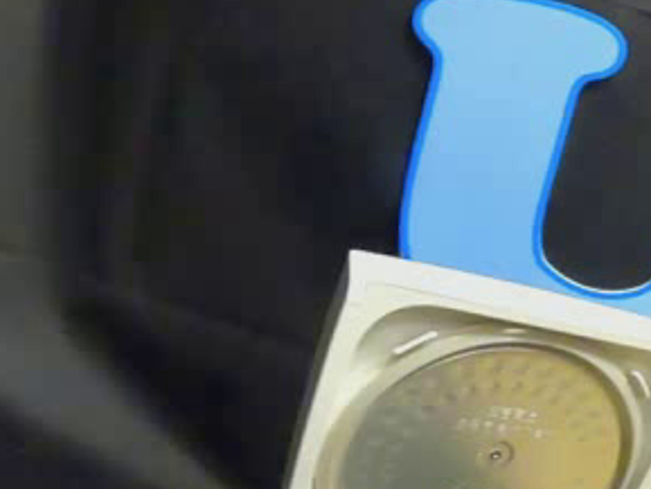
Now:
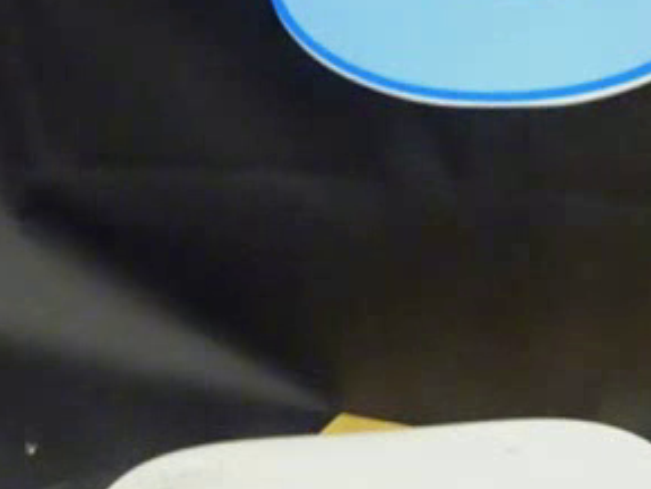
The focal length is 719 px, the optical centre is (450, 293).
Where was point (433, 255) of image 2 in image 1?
hidden
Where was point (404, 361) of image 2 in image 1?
out of view
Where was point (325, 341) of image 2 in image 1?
out of view
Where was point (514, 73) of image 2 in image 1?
hidden
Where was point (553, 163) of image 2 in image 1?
hidden
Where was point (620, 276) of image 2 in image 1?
out of view
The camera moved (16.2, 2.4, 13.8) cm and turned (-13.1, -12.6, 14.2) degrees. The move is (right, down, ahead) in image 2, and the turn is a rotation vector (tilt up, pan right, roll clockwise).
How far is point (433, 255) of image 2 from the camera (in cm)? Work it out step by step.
Match in image 1: hidden, so can't triangulate
Estimated depth ≈ 49.9 cm
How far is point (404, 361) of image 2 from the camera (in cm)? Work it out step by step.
Match in image 1: out of view, so can't triangulate
Estimated depth ≈ 57.5 cm
